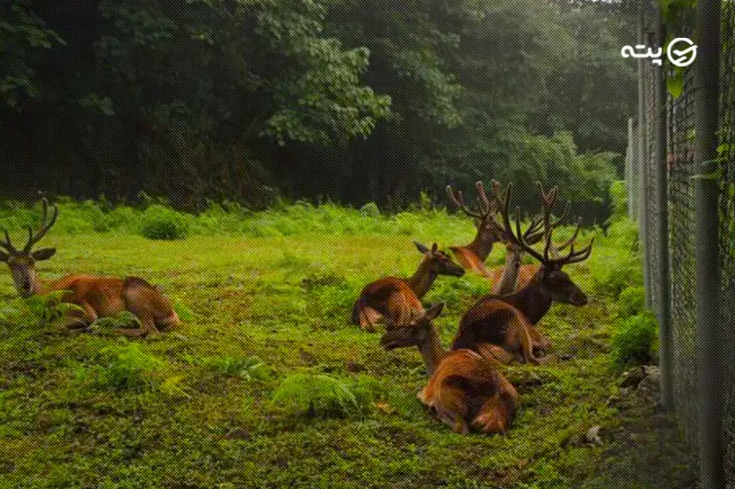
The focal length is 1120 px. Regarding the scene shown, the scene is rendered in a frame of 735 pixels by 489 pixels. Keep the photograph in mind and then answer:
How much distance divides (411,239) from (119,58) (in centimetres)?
759

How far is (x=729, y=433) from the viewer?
3.83 m

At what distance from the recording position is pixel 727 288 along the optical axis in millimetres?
3697

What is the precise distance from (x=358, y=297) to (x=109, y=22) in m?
15.7

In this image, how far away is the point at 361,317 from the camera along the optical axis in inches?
374

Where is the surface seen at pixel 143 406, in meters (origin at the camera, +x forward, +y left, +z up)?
(6.69, 1.34, -0.96)

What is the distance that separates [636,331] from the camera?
742 cm

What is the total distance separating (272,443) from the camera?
5.99 m

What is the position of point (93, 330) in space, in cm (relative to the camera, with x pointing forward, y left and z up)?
(848, 207, -65)

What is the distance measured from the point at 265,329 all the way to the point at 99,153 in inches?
611

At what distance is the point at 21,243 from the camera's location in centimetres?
1580

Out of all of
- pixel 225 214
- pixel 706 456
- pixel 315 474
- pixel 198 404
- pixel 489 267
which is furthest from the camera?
pixel 225 214

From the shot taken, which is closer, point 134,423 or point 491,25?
point 134,423

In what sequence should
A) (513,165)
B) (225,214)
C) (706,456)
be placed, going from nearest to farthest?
(706,456), (225,214), (513,165)

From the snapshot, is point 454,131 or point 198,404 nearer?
point 198,404

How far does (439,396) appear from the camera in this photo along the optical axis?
6.37 metres

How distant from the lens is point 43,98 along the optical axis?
2290 cm

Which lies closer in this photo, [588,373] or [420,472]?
[420,472]

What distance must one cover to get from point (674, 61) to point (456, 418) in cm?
287

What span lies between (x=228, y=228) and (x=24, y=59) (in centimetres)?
539

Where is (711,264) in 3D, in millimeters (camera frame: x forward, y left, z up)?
(3642, -1118, -66)

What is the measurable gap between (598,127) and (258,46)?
1882 centimetres

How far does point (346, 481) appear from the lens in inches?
214
